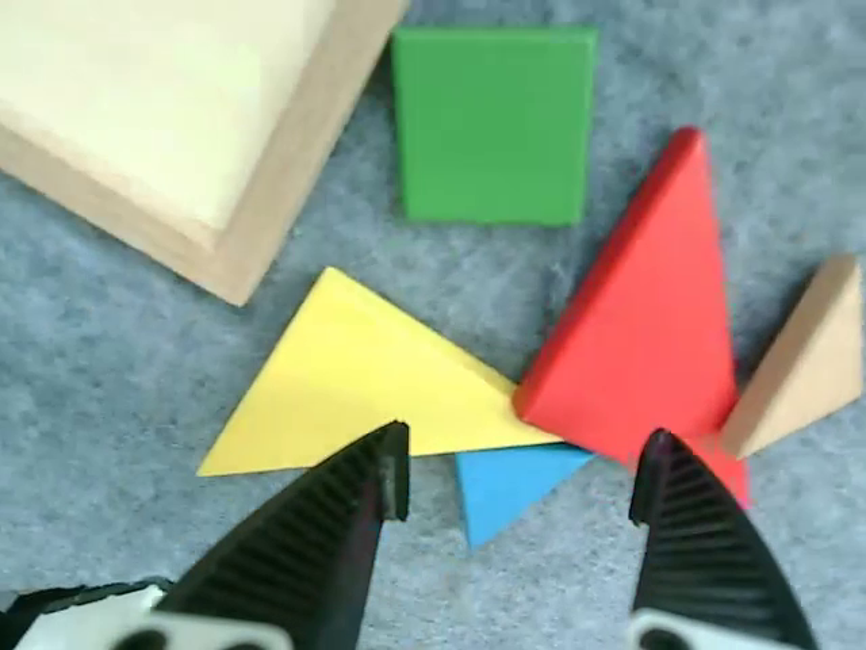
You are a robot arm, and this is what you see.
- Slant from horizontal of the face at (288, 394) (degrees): 0
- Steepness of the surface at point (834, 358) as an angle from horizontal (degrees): 22
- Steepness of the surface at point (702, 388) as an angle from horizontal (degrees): 8
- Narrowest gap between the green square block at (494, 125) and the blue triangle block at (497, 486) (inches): 2.1
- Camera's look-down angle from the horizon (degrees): 63
